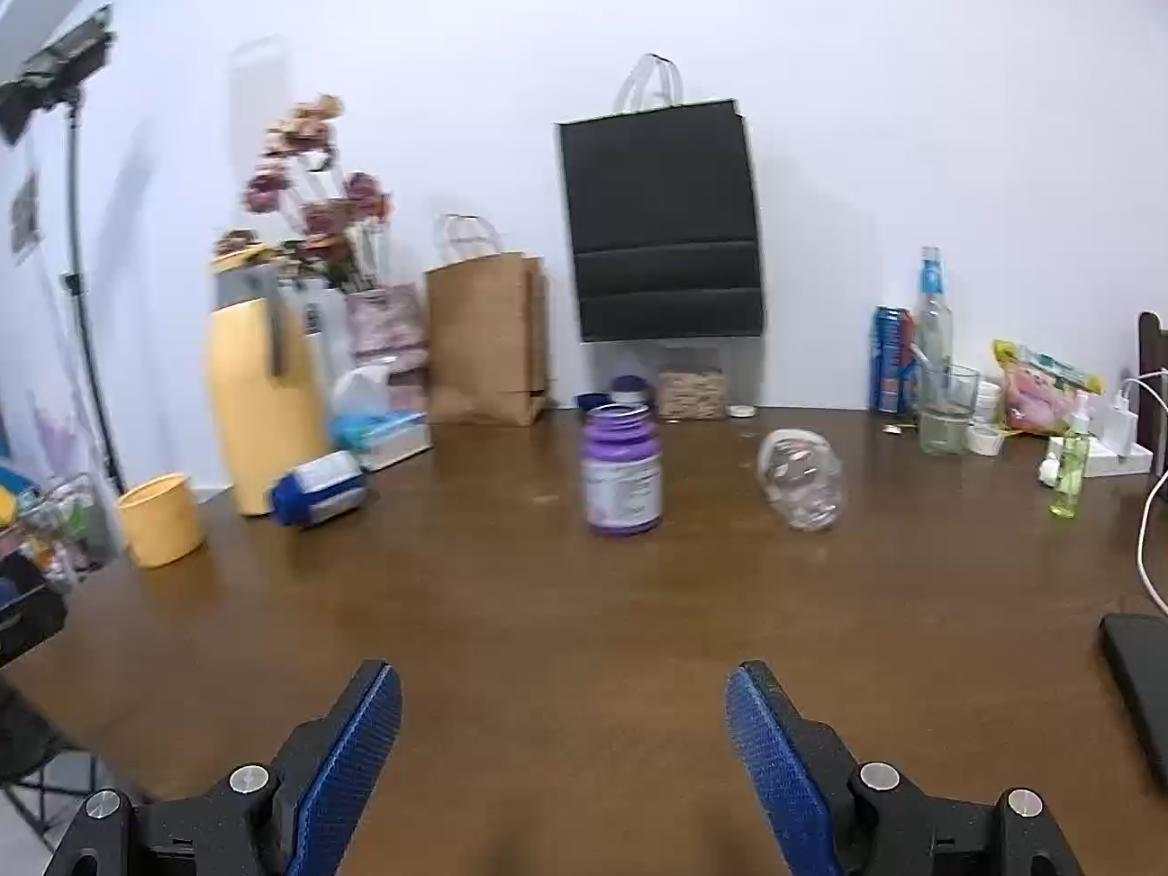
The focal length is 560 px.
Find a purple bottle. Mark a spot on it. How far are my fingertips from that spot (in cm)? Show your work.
Where the fingertips would meet: at (573, 668), depth ≈ 12.9 cm
Purple bottle: at (620, 454), depth ≈ 43.1 cm
Ahead = object depth − fingertip depth = 43.1 − 12.9 = 30.2 cm
Right of the fingertips ≈ 3.9 cm
Down from the fingertips ≈ -8.4 cm
Straight-line distance = √(ahead² + right² + down²) = √(30.2² + 3.9² + (-8.4)²) = 31.6 cm
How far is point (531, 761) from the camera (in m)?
0.25
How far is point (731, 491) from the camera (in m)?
0.52
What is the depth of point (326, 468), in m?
0.53
